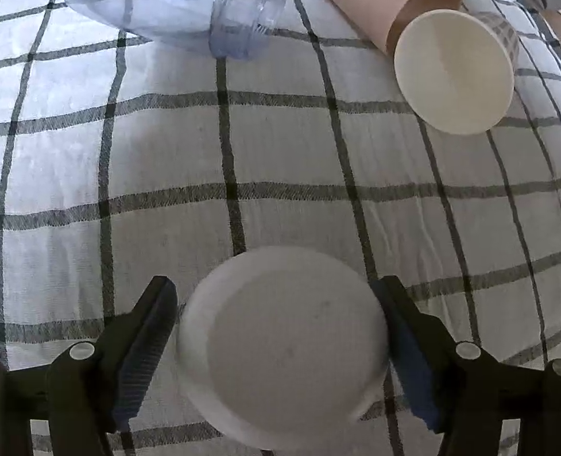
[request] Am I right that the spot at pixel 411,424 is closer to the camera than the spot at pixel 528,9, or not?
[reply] Yes.
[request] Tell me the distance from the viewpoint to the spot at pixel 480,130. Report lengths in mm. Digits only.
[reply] 171
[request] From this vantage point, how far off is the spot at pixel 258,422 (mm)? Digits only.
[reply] 81
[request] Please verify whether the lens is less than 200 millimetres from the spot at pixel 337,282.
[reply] Yes.
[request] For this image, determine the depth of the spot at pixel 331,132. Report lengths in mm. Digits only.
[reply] 180
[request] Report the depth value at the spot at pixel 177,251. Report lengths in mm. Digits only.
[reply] 150
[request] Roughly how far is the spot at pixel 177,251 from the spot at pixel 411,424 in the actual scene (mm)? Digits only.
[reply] 139
